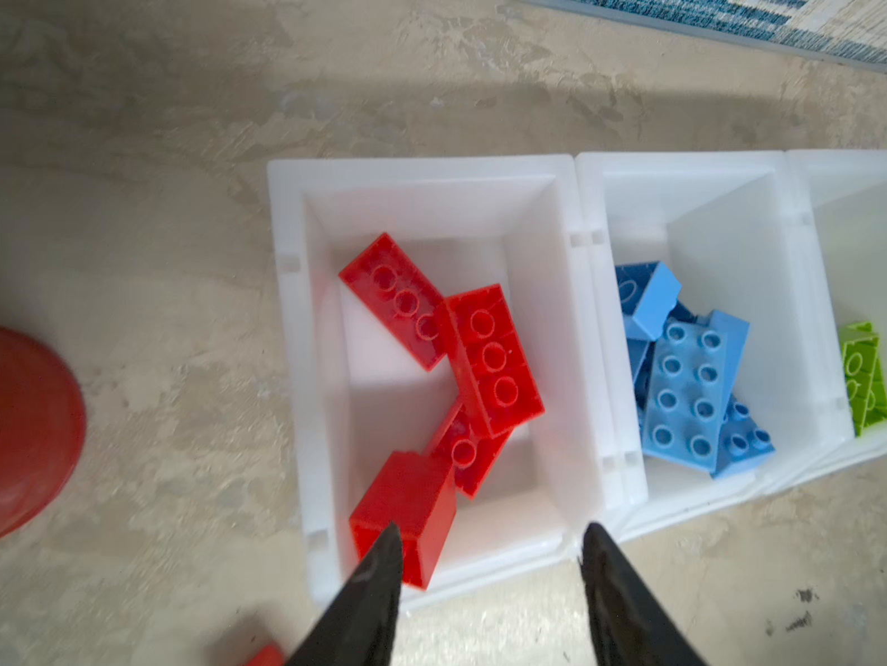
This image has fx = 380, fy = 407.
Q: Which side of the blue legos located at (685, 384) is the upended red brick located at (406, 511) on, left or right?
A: Left.
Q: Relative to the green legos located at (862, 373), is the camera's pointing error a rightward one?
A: No.
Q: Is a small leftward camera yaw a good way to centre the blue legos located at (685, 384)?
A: No.
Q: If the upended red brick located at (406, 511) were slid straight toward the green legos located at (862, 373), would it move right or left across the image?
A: Right.
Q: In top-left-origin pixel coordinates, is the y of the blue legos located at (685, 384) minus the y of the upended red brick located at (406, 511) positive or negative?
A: Negative.
